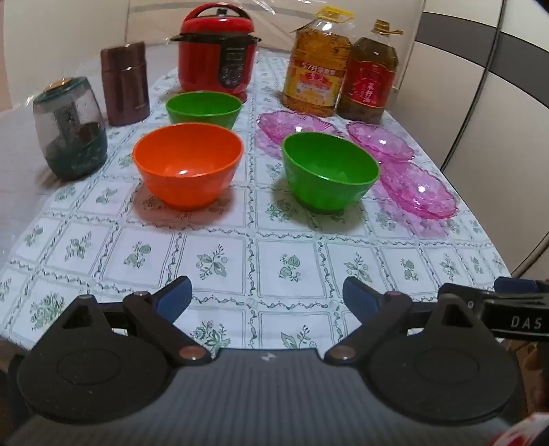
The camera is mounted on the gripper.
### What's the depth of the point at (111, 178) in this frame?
roughly 0.36 metres

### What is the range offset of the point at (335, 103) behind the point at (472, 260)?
roughly 0.37 metres

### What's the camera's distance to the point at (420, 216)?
roughly 0.40 metres

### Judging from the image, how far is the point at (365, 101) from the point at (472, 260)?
roughly 0.54 metres

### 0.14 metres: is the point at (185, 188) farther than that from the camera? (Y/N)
Y

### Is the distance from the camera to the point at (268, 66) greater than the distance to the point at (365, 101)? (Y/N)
Y

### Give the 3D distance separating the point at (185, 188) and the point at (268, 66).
roughly 1.08 metres

